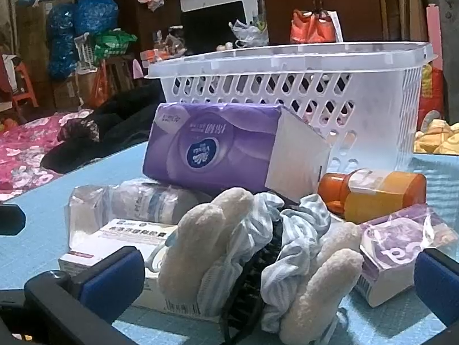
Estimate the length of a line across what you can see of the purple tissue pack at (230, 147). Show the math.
Real span ≈ 14.9 cm
Endpoints: (149, 139), (328, 157)
Span in the image = √((328 − 149)² + (157 − 139)²) = 180 px
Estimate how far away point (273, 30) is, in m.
2.772
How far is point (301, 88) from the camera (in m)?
0.366
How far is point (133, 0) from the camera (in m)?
3.201
